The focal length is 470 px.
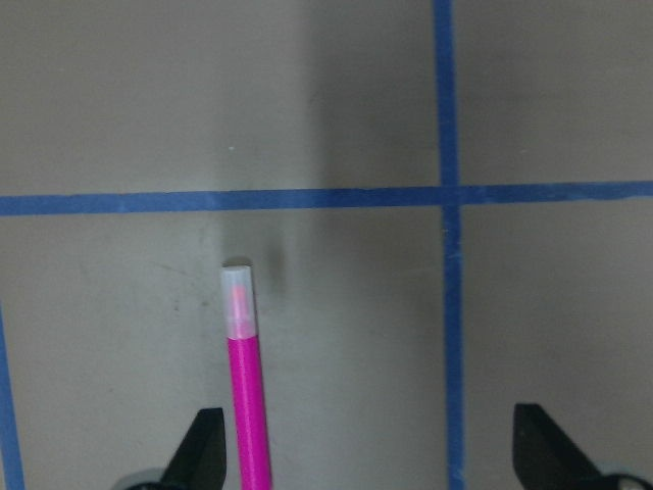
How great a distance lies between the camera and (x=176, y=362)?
25.3 cm

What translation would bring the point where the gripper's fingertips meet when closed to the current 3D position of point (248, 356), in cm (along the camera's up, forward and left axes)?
(0.0, 8.7, 5.5)

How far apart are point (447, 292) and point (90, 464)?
8.52 inches

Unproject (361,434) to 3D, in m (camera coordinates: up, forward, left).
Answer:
(-0.104, 0.264, -0.018)

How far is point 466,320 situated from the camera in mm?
259

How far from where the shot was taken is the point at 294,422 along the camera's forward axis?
26.1 centimetres

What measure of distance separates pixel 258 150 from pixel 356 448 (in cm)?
17.1

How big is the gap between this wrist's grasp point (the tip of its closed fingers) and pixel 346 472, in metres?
0.126

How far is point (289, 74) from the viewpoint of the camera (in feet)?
0.777

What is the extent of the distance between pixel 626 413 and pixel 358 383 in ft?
0.516

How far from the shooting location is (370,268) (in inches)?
9.91

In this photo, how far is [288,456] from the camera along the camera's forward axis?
0.864 ft

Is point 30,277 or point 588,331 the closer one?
point 30,277

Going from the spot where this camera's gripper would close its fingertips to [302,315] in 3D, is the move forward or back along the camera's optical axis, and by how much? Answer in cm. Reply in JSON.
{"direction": "forward", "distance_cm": 9.3}

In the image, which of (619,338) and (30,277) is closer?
(30,277)

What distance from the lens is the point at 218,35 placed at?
233mm

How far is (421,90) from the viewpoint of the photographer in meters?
0.242

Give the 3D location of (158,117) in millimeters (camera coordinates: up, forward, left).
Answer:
(64, 236, 85)

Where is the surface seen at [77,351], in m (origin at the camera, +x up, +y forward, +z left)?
(-0.055, 0.249, 0.133)

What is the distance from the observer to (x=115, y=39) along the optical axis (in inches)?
9.06

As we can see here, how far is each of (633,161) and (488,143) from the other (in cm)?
8.0

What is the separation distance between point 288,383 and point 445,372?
87mm

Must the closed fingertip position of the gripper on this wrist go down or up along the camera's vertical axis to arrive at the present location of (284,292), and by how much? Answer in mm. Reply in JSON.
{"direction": "up", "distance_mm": 33}

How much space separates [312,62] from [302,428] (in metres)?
0.194
